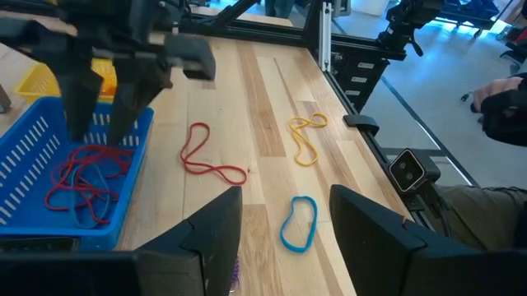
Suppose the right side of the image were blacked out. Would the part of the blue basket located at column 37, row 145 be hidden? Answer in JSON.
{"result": "no"}
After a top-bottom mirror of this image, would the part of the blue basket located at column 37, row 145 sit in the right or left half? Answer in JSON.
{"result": "left"}
